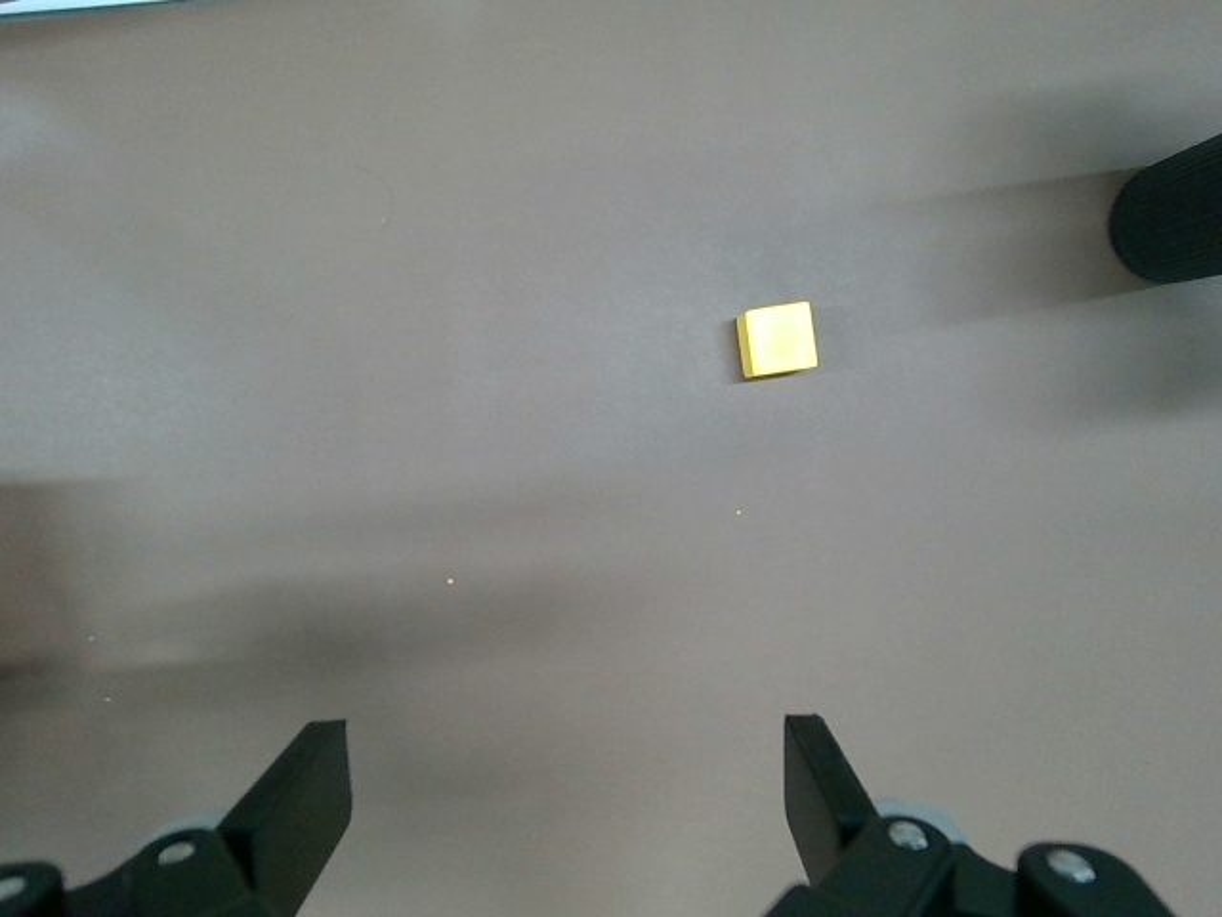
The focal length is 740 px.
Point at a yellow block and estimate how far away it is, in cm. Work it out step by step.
Position in the image: (778, 339)
Edges: (738, 346), (813, 334)
Apparent size = √((813 - 738)² + (346 - 334)²) = 76 px
Real size ≈ 5.7 cm
Depth = focal length · real size / apparent size = 740 · 5.7 / 76 = 55.5 cm
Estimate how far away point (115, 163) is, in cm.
58.9
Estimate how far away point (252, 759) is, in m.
0.63
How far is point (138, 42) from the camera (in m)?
0.58
